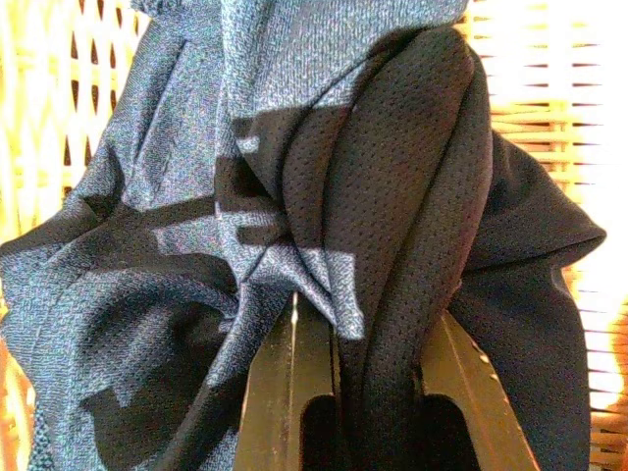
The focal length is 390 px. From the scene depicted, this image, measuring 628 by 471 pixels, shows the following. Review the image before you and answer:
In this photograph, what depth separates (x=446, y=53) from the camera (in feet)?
0.244

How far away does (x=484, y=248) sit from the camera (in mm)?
111

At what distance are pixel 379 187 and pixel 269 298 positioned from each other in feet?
0.125

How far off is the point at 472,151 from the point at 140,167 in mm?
113

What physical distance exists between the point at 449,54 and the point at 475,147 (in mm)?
19

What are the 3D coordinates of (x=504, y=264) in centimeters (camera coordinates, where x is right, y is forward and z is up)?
(5.7, 11.2, -0.7)

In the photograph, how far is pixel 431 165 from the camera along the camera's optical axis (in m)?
0.076

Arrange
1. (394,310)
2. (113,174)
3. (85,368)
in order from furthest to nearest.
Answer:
(113,174) → (85,368) → (394,310)

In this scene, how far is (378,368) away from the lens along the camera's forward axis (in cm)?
7.4

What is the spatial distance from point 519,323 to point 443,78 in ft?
0.239

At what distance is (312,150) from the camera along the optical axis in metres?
0.075

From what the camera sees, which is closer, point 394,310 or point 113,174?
point 394,310

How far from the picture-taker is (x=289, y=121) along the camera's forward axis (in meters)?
0.078

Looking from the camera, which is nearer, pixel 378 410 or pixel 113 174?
pixel 378 410

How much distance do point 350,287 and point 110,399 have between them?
0.256ft

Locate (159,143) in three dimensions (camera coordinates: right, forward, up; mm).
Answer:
(-56, 139, 35)

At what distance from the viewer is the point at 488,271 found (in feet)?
0.369

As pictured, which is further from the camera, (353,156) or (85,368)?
(85,368)

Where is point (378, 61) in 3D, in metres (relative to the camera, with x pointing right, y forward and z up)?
(0.013, 0.076, 0.035)

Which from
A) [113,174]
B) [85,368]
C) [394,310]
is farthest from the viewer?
[113,174]

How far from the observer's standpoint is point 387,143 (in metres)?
0.074

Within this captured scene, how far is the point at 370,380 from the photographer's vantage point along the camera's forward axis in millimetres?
75

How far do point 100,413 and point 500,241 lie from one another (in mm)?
122
